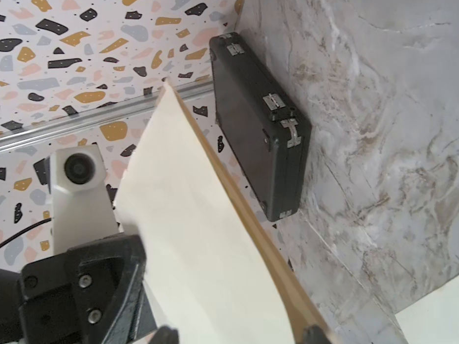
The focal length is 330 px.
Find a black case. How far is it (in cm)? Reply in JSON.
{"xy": [265, 126], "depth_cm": 48.3}
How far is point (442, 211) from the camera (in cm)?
29.3
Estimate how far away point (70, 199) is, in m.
0.231
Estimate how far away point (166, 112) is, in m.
0.139
